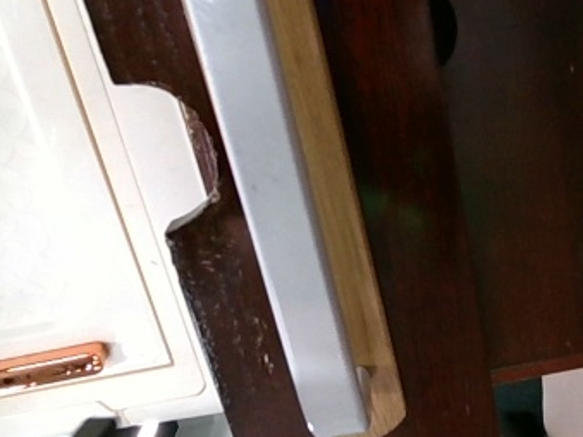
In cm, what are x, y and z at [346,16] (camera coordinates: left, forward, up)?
(-1.3, 15.3, 4.7)

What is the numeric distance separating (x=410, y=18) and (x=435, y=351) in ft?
0.307

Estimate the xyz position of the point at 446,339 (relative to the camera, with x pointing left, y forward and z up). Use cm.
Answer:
(-4.4, 18.7, -3.4)

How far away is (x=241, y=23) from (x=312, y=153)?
0.111 feet

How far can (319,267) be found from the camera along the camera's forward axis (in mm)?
150

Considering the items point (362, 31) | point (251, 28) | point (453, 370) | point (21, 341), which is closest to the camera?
point (251, 28)

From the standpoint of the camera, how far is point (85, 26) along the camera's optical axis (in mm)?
277

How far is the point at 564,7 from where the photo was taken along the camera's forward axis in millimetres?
250

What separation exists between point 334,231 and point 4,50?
0.195 m

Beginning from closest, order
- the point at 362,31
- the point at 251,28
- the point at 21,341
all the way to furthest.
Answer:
the point at 251,28, the point at 362,31, the point at 21,341

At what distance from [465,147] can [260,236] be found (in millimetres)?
155

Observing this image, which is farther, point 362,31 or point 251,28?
point 362,31

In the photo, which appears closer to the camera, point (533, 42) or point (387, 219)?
point (387, 219)

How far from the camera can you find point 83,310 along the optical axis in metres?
0.327

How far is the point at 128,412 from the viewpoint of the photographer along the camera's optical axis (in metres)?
0.345

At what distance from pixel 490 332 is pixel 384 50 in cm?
19.3

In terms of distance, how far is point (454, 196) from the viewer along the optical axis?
0.555ft

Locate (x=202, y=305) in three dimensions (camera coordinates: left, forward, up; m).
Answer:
(0.024, 0.191, -0.024)

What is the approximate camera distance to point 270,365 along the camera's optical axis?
0.647 feet

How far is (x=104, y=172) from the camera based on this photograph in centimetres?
30.0

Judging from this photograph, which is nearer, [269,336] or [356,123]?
[356,123]

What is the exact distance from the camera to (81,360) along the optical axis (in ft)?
1.081

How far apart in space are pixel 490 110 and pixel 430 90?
0.398ft
